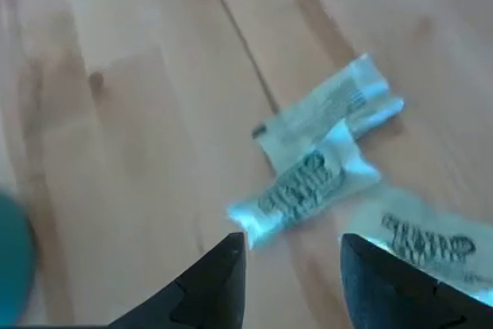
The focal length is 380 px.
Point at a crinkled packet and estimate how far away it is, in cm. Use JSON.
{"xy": [353, 97], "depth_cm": 16.0}
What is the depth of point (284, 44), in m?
0.187
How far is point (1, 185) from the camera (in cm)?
19.4
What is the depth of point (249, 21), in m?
0.197
